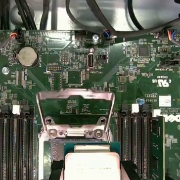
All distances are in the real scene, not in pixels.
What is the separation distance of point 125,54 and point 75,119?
0.087 meters

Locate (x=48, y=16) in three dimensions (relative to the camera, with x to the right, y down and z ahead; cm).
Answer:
(-4.8, -8.5, 22.3)

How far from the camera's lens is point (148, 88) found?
0.211m

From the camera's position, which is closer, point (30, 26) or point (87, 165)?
point (87, 165)

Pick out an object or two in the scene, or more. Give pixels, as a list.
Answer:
- cover (75, 92)

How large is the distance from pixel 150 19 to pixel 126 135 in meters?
0.134

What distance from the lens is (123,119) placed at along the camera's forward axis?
0.203 m

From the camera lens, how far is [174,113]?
0.211m

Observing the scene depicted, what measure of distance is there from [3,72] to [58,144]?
94mm

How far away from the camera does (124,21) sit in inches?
8.92

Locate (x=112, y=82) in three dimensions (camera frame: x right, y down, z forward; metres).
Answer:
(0.024, -0.008, 0.209)

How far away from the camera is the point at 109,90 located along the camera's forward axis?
207mm

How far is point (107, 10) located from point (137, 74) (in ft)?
0.272

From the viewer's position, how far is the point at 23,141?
197 millimetres

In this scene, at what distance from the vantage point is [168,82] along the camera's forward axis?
212mm

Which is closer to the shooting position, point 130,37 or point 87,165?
point 87,165

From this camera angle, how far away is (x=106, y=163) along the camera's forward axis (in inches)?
5.79
